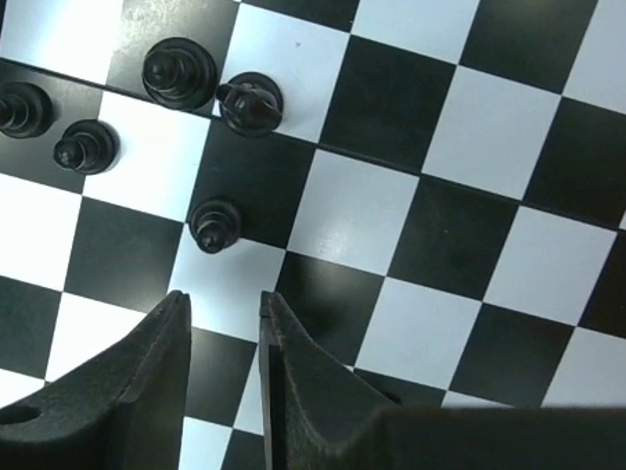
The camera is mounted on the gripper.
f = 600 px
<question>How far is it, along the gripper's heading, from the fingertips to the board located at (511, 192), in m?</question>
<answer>0.039 m.</answer>
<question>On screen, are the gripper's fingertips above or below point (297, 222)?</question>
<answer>Below.</answer>
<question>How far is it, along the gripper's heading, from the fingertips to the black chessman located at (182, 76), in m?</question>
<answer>0.046 m.</answer>
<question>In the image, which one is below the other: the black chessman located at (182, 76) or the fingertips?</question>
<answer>The fingertips.</answer>
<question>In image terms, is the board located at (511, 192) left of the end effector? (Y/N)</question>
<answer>N.</answer>
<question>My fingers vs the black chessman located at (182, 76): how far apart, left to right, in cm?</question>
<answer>Left by 1.1 cm.</answer>
